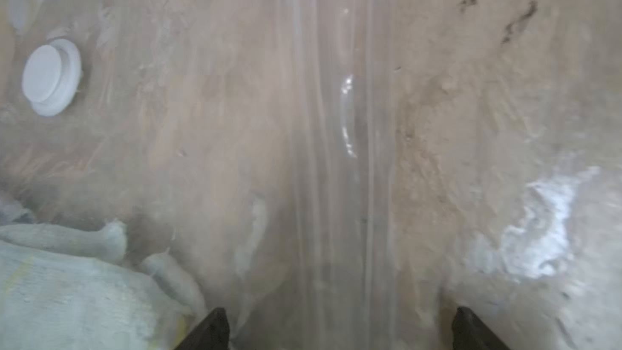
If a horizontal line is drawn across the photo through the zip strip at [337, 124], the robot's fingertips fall below it.
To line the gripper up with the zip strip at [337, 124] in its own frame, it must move 4.3 cm up.
